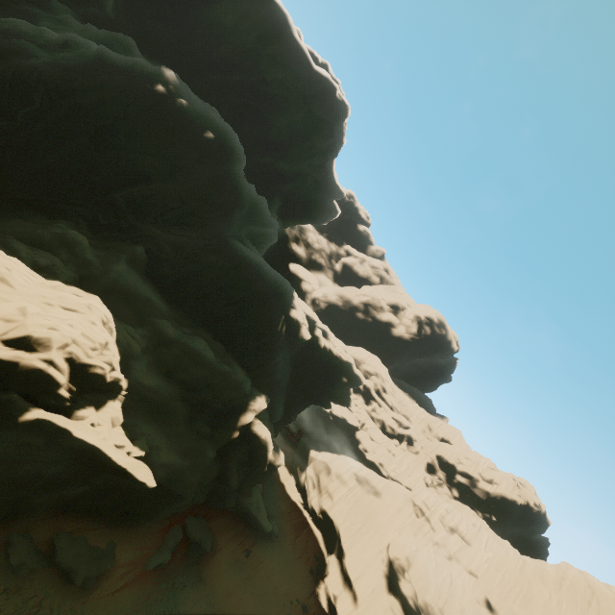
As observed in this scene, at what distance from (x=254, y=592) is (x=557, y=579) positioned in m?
31.8

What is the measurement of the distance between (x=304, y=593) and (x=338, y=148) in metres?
60.7

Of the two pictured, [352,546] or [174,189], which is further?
[352,546]

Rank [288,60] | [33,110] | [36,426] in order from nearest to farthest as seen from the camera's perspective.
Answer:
[36,426]
[33,110]
[288,60]

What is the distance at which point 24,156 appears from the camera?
67.3ft

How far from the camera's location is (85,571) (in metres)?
17.0

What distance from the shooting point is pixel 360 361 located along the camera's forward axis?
227 feet

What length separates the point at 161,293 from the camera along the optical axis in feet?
88.0

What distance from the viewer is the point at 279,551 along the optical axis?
32.5 m

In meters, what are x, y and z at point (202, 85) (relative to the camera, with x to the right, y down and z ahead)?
(-12.95, -27.38, 37.84)

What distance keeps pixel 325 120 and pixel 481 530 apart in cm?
6062

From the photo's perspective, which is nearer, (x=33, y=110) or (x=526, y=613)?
(x=33, y=110)

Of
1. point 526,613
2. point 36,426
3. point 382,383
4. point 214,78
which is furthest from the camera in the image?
point 382,383

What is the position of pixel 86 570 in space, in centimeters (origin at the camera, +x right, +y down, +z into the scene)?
(-1229, 1458, 1706)

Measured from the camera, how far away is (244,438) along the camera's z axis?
26203 millimetres

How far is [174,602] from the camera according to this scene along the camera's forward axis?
2131 cm

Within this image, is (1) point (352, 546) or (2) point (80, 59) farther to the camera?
(1) point (352, 546)

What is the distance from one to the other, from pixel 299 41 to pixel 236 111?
40.8 feet

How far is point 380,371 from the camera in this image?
67500 millimetres

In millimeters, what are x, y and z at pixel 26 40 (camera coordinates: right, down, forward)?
(-18953, -17981, 20734)

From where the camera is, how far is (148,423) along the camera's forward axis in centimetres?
1814

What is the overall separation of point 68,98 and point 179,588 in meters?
34.5

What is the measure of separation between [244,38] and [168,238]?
27.6 metres
